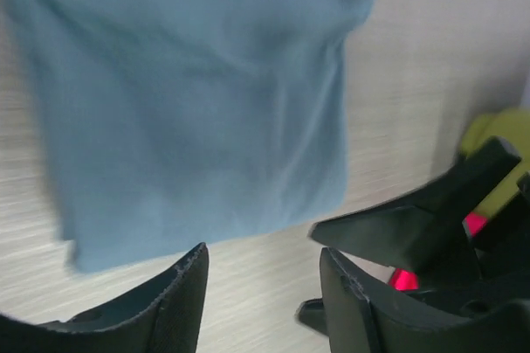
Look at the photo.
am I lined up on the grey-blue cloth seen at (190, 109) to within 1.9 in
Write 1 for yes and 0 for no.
0
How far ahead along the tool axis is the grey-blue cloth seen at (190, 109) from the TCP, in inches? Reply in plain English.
The forward distance from the fingertips along the approach axis to the grey-blue cloth seen at (190, 109) is 5.7 in.
